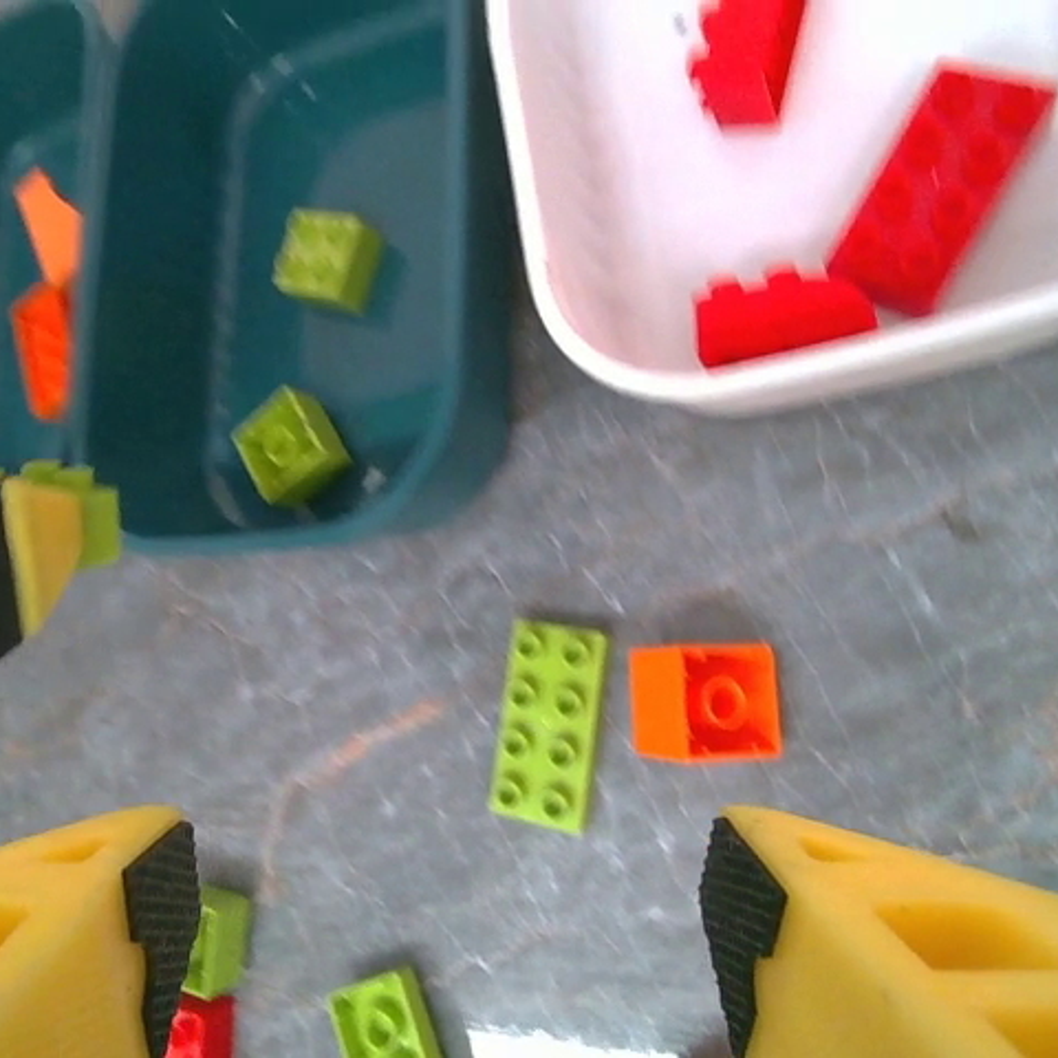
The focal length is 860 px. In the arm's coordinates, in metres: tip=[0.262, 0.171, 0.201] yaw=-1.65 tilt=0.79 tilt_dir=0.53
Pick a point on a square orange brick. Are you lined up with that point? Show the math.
Square orange brick: pixel (706, 702)
Where the gripper would land if lowered straight down: (756, 737)
Offset right in the picture ≈ -0.012 m
Offset up in the picture ≈ 0.010 m
Picture right, in the arm's axes = (cos(yaw), sin(yaw)) = (cos(-1.65), sin(-1.65)) = (-0.079, -0.997)
Picture up, in the arm's axes = (-sin(yaw), cos(yaw)) = (0.997, -0.079)
Move = offset right × picture right + offset up × picture up = -0.012 × (-0.079, -0.997) + 0.010 × (0.997, -0.079) = (0.011, 0.011) m
Goal = tip + move = (0.262, 0.171) + (0.011, 0.011) = (0.273, 0.182) m
Length of the move = √(0.011² + 0.011²) = 0.016 m
Lined up (within 0.02 m)? 0.016 < 0.02, so yes
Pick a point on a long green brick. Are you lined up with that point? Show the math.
Long green brick: pixel (549, 721)
Where the gripper would land if lowered straight down: (756, 737)
Offset right in the picture ≈ -0.064 m
Offset up in the picture ≈ 0.003 m
Picture right, in the arm's axes = (cos(yaw), sin(yaw)) = (cos(-1.65), sin(-1.65)) = (-0.079, -0.997)
Picture up, in the arm's axes = (-sin(yaw), cos(yaw)) = (0.997, -0.079)
Move = offset right × picture right + offset up × picture up = -0.064 × (-0.079, -0.997) + 0.003 × (0.997, -0.079) = (0.008, 0.064) m
Goal = tip + move = (0.262, 0.171) + (0.008, 0.064) = (0.270, 0.235) m
Length of the move = √(0.008² + 0.064²) = 0.064 m
Lined up (within 0.02 m)? 0.064 ≥ 0.02, so no
